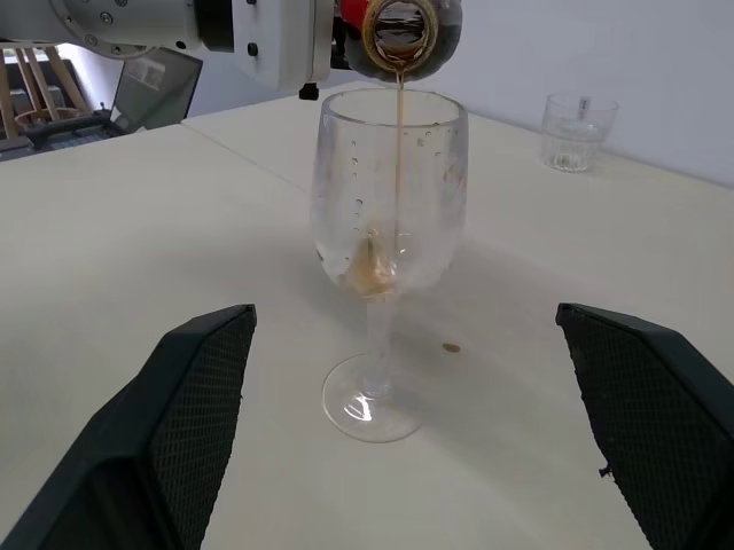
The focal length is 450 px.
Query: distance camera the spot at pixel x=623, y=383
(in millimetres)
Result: Measured from the camera, the spot at pixel x=623, y=383 is 78 mm away.
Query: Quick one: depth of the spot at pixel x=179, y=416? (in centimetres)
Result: Relative to the camera, the spot at pixel x=179, y=416 sits at a depth of 6.4 cm.
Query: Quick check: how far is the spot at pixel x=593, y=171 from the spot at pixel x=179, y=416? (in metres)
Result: distance from the spot at pixel x=593, y=171 to the spot at pixel x=179, y=416 is roughly 0.651 m
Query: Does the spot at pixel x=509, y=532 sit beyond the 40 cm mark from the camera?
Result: No
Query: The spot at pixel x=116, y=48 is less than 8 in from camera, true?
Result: No
